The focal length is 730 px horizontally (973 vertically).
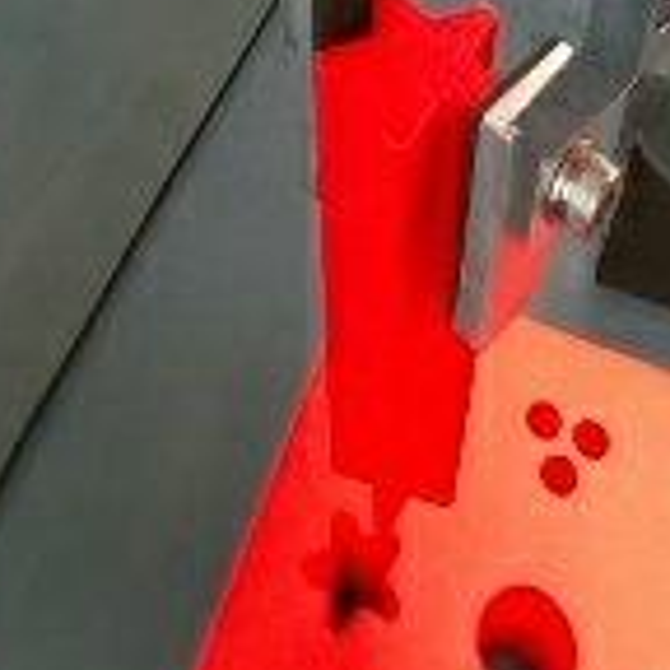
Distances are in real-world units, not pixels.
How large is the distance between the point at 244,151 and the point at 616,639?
1.002ft

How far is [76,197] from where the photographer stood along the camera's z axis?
1.281 ft

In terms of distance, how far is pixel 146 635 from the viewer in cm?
31.4

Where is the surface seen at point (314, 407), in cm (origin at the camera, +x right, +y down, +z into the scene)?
(-0.8, 2.3, 30.6)

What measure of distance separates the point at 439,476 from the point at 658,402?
167 mm

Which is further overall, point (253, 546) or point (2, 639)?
point (2, 639)

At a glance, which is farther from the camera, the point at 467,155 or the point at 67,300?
the point at 67,300

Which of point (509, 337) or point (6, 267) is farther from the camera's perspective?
point (6, 267)

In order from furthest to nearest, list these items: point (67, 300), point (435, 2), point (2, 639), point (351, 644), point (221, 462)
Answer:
point (435, 2), point (67, 300), point (221, 462), point (2, 639), point (351, 644)

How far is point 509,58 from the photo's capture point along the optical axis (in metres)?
0.497

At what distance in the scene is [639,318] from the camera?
389 mm

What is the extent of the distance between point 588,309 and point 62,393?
27.9 centimetres

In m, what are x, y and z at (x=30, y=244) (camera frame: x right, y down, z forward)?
(-0.150, -0.034, 0.368)

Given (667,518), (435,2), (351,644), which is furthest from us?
(435,2)

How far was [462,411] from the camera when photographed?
6.62 inches

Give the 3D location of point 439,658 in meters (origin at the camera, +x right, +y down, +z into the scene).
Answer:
(0.038, 0.087, 0.256)

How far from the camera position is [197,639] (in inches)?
12.31

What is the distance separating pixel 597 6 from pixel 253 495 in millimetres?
268

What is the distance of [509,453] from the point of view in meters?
0.294

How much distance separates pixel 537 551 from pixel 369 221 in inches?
7.03

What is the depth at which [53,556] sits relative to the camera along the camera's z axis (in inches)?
13.08

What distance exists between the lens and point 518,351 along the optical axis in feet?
1.044
